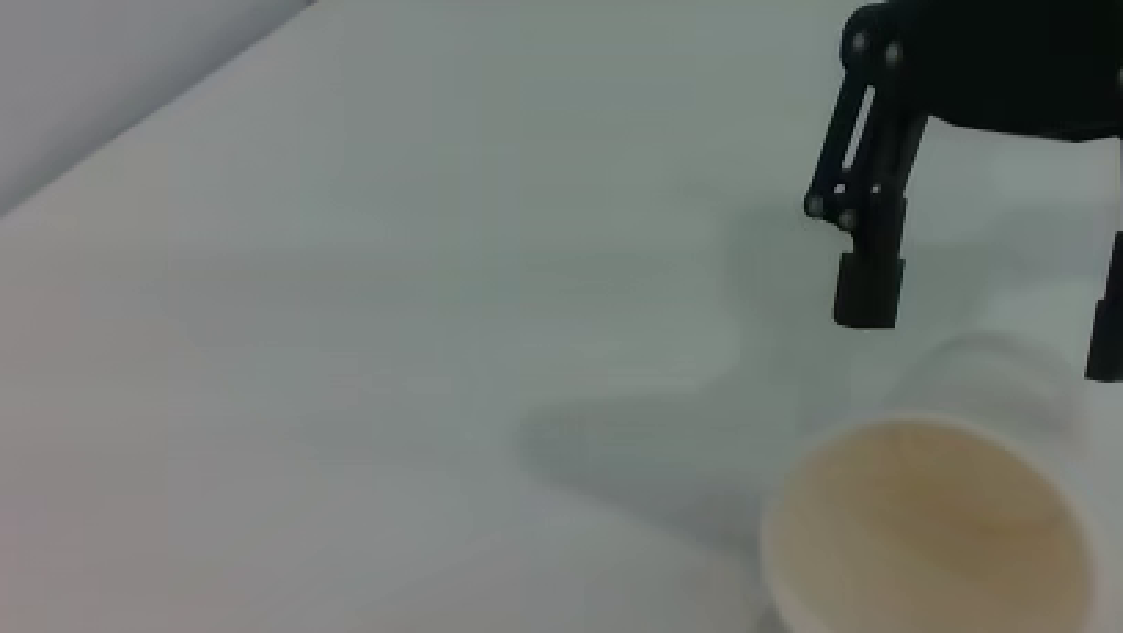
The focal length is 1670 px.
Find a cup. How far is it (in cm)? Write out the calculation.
Position in the image: (926, 543)
Opposite edges: (774, 496), (1089, 546)
Apparent span = √((1089 - 774)² + (546 - 496)²) = 319 px
Real span ≈ 7.4 cm
Distance from the camera = focal length · real span / apparent span = 1670 · 7.4 / 319 = 38.7 cm
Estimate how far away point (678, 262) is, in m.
0.593
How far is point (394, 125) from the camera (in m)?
0.733
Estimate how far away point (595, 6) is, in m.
0.888
